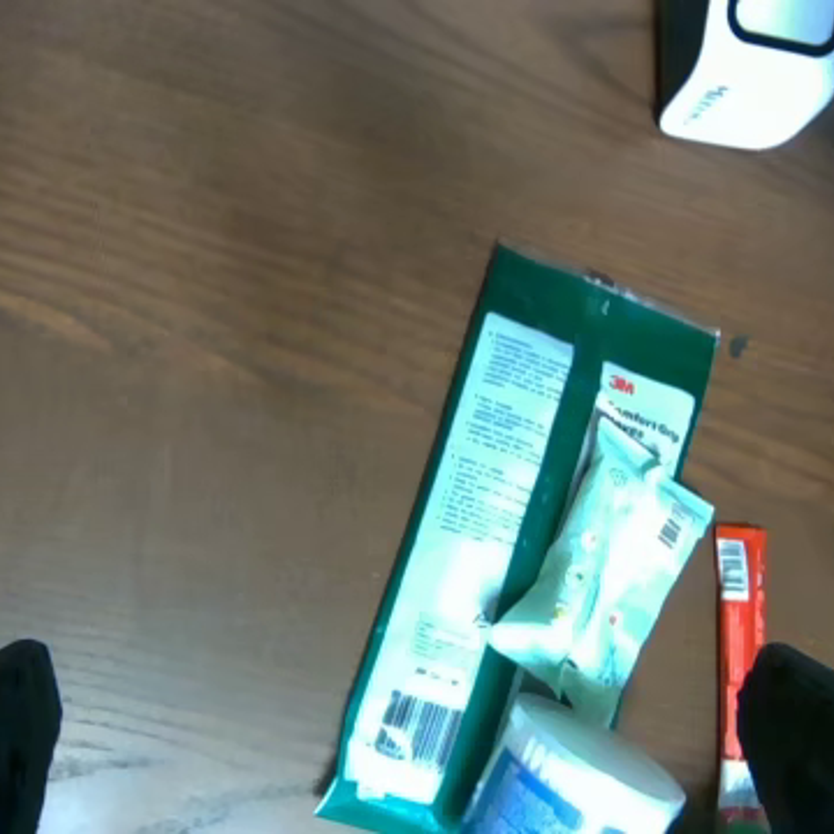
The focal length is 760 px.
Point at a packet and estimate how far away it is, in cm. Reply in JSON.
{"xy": [575, 628], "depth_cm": 35.2}
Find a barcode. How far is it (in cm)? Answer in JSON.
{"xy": [420, 721], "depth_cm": 35.9}
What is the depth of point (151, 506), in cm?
35.8
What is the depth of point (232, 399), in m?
0.373
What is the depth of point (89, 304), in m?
0.364
